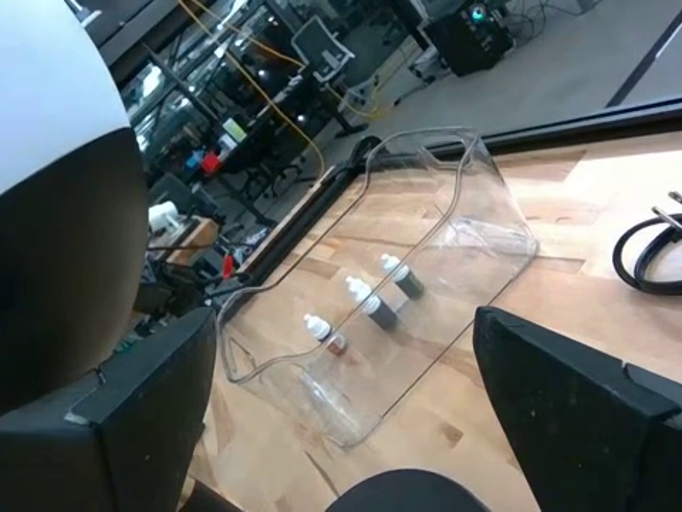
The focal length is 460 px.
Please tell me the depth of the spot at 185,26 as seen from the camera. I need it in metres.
Approx. 3.892 metres
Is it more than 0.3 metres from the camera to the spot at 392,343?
Yes
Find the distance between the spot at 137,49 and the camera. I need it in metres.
Approx. 3.742 metres
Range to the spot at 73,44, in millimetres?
Approx. 122 millimetres
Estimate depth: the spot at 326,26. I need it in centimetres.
Approx. 451.6 centimetres
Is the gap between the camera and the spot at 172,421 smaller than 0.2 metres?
Yes
